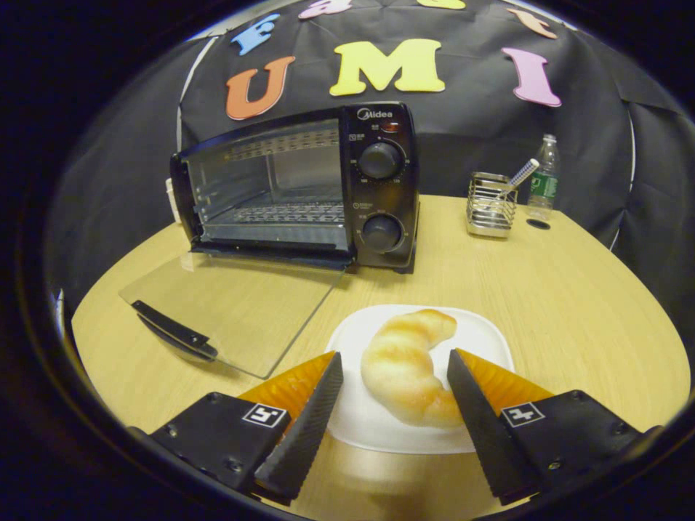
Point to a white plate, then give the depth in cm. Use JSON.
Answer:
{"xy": [485, 340], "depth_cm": 14.2}

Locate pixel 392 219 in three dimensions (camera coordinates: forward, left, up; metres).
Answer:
(0.201, -0.039, 0.042)

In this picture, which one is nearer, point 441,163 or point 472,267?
point 472,267

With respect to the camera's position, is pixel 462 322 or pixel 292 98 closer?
pixel 462 322

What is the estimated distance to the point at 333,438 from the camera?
0.098m

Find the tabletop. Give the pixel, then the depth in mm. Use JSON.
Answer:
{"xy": [566, 304], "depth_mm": 158}

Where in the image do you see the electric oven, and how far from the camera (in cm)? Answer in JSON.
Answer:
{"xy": [304, 192], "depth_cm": 40.7}

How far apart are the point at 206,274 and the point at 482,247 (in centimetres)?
39.5

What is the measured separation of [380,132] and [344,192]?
0.067 m

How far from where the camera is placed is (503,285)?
20.8cm

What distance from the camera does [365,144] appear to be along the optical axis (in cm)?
16.6

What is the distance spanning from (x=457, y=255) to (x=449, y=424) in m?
0.234

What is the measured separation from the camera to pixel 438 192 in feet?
2.082

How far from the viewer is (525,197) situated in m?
0.489

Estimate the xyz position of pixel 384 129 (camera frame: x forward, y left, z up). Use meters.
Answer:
(0.155, -0.024, 0.116)

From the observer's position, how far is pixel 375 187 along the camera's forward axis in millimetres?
186

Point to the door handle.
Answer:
(172, 333)

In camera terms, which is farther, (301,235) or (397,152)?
(301,235)

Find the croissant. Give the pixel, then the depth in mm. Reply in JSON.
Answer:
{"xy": [401, 365], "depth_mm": 114}

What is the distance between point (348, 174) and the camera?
18.6 cm

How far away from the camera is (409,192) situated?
0.598 ft

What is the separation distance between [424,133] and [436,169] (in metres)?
0.131
